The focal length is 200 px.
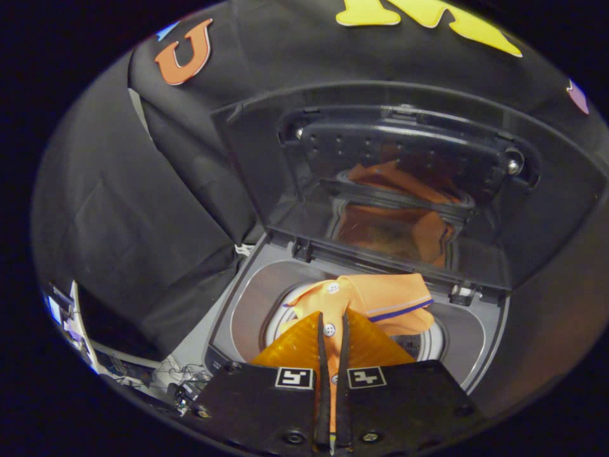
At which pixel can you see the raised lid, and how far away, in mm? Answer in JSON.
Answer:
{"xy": [254, 165], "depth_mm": 191}

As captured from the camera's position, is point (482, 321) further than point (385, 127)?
Yes

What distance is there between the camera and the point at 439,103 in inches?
2.72

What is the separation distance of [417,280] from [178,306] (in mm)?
1254

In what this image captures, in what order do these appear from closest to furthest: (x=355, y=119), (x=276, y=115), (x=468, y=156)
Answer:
1. (x=468, y=156)
2. (x=355, y=119)
3. (x=276, y=115)

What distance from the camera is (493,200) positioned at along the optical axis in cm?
8.7

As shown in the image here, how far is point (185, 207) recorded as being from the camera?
859 mm

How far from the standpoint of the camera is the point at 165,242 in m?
0.843

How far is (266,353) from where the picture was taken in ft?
0.267

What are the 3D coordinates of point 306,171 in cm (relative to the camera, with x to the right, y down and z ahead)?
(0.0, -5.4, 16.4)

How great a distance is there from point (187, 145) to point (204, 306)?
1.011 metres

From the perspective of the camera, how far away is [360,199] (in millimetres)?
155

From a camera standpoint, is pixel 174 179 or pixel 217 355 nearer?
pixel 217 355

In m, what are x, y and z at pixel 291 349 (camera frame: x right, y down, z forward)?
(-0.009, 0.070, 0.087)

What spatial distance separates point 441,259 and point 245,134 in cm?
22.0

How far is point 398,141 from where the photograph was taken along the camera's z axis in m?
0.100

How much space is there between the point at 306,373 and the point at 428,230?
0.142 metres

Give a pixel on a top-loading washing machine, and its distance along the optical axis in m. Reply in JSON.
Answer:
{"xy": [241, 304], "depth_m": 0.243}

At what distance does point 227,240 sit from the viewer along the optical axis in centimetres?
112.0
